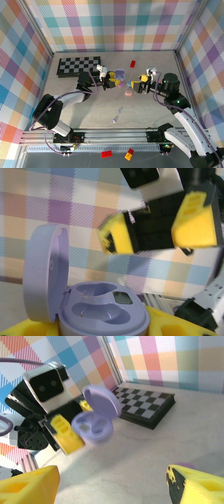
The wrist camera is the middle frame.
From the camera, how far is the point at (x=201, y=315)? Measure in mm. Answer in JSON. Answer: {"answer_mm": 390}
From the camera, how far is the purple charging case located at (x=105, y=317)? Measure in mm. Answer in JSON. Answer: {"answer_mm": 69}
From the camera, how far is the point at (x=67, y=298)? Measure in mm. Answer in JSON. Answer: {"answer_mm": 78}
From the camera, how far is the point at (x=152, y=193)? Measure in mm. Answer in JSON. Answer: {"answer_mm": 220}
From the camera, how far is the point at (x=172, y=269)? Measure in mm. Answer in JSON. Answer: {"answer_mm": 735}
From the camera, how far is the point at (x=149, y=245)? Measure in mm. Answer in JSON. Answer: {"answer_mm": 238}
